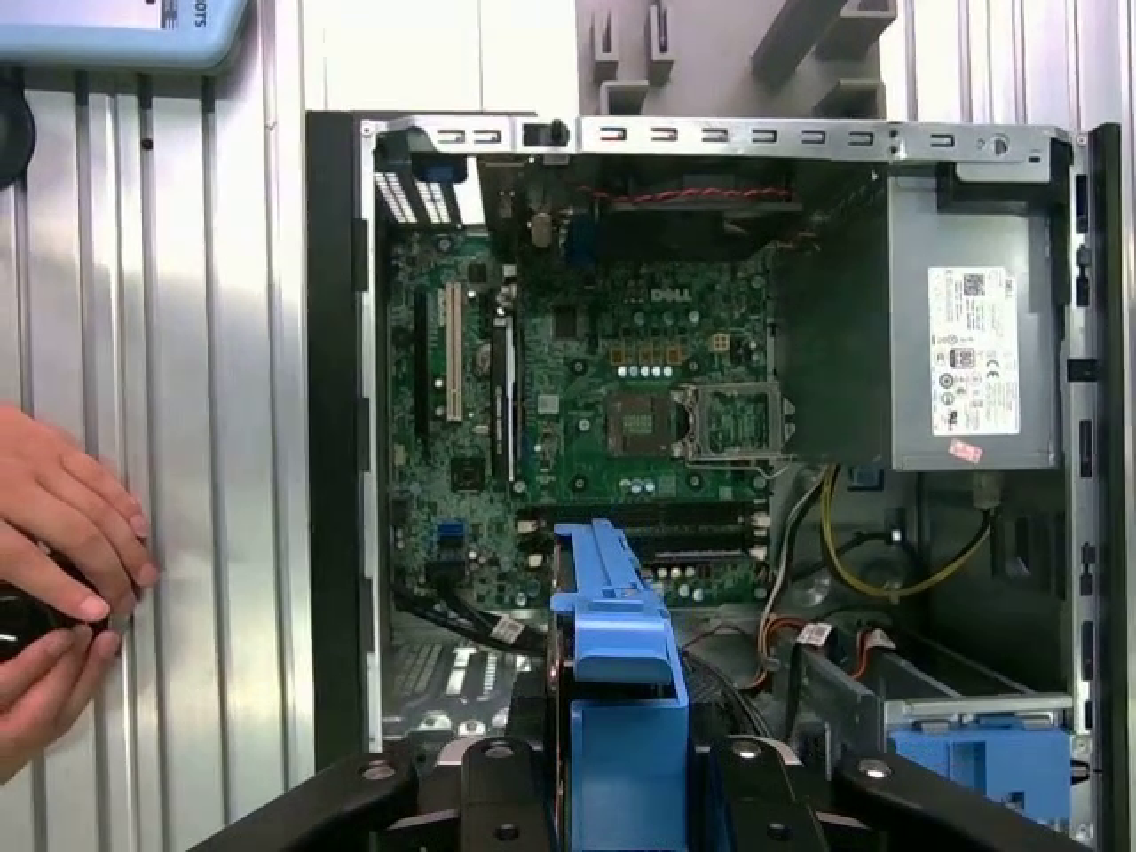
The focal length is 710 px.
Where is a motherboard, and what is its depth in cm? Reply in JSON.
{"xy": [561, 391], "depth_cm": 45.4}
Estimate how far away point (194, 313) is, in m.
0.46
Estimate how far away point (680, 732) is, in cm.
12.7
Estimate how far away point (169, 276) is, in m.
0.46
